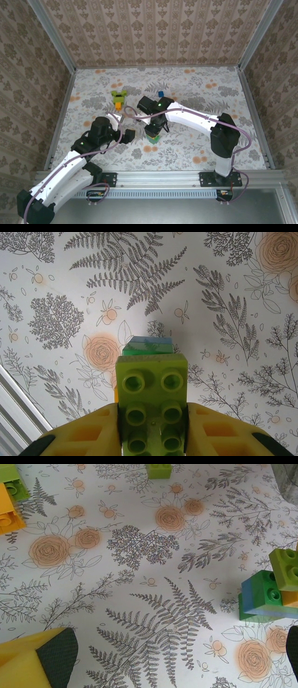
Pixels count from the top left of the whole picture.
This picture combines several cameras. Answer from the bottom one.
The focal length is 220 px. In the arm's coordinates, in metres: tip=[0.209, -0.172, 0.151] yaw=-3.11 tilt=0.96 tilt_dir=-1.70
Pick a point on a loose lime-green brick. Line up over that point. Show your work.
Loose lime-green brick: at (158, 464)
Going straight down, the gripper lands at: (149, 656)
Error right in the image ≈ -0.003 m
Error up in the image ≈ 0.241 m
Image right, in the arm's axes = (cos(yaw), sin(yaw)) = (cos(-3.11), sin(-3.11)) = (-1.000, -0.032)
Image up, in the arm's axes = (-sin(yaw), cos(yaw)) = (0.032, -1.000)
Move = error right * image right + error up * image up = -0.003 * (-1.000, -0.032) + 0.241 * (0.032, -1.000) = (0.011, -0.241) m
New position = tip + move = (0.209, -0.172) + (0.011, -0.241) = (0.220, -0.413) m
Length of the move = sqrt(0.011^2 + (-0.241)^2) = 0.241 m
Lined up before moving (within 0.02 m)? 0.241 >= 0.02, so no
